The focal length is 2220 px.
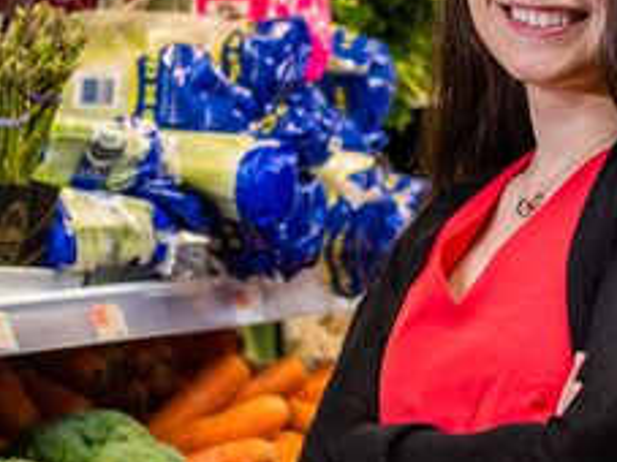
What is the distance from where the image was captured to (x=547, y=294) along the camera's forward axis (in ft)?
7.10

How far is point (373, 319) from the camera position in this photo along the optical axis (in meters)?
2.43

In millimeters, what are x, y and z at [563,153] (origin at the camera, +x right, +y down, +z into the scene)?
(262, -79, 2309)

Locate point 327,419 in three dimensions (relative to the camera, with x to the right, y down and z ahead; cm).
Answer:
(2, 20, 236)

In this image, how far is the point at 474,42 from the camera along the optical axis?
252 centimetres

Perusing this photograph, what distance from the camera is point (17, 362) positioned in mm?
3507

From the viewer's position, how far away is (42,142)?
123 inches

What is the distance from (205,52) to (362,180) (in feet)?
1.05

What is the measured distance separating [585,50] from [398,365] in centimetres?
37

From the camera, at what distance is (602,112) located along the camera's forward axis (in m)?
2.28

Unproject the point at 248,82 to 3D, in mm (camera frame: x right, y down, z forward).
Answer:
(-93, -230, 3451)

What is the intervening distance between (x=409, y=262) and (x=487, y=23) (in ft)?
1.03

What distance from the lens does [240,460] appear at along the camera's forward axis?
3.48 meters

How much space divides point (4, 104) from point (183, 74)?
1.32ft

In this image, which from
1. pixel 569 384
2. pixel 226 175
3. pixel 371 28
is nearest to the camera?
pixel 569 384

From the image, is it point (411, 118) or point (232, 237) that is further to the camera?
point (411, 118)

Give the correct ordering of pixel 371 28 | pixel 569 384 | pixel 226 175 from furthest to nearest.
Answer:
pixel 371 28, pixel 226 175, pixel 569 384

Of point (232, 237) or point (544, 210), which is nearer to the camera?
point (544, 210)

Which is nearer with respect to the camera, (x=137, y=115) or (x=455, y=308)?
(x=455, y=308)

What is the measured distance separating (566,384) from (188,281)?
124 cm

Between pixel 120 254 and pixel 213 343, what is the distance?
590 millimetres

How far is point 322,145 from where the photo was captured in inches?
138

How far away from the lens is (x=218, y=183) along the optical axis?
3275 mm
